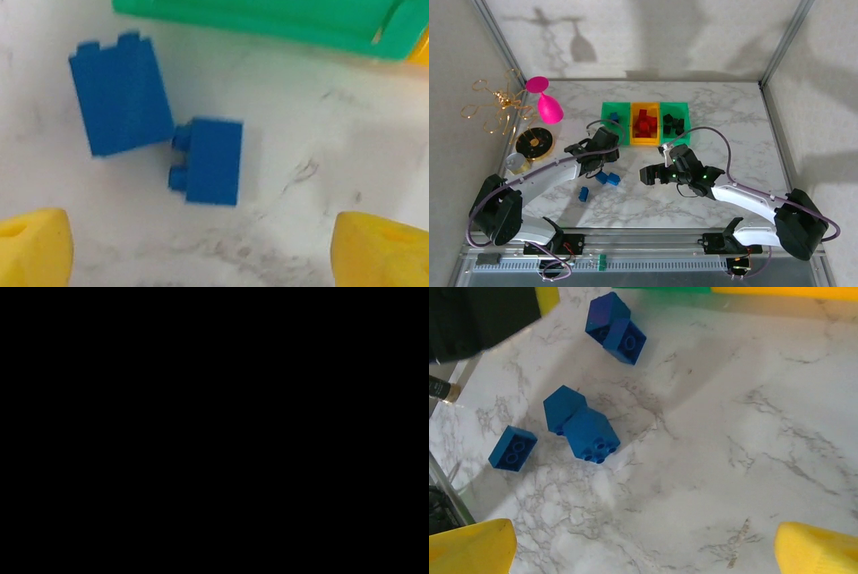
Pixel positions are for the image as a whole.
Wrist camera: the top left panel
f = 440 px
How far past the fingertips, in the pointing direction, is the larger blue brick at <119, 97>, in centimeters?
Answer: 7.2 centimeters
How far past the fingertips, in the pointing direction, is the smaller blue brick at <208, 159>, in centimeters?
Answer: 6.2 centimeters
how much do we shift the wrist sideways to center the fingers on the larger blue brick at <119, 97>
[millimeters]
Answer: left: 31 millimeters
